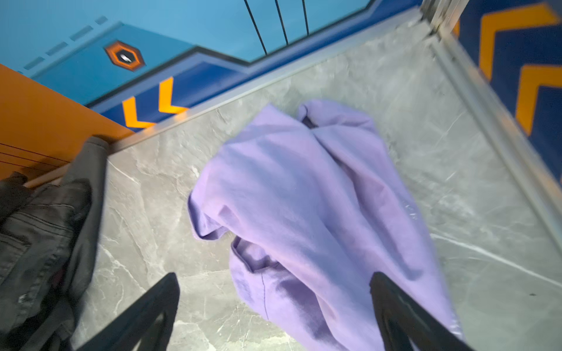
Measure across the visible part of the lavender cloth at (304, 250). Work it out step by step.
Physical size ≈ 19.0 cm
Opposite edges: (235, 286), (410, 196)
Apparent size = √((410 - 235)² + (286 - 196)²) = 197 px
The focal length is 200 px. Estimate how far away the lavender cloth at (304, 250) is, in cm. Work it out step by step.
Depth = focal length × physical size / apparent size = 200 × 19.0 / 197 = 19.3 cm
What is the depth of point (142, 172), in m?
0.366
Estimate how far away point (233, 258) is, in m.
0.211
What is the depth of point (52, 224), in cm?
32.2
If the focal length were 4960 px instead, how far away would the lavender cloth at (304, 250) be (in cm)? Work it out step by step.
Depth = focal length × physical size / apparent size = 4960 × 19.0 / 197 = 478.4 cm
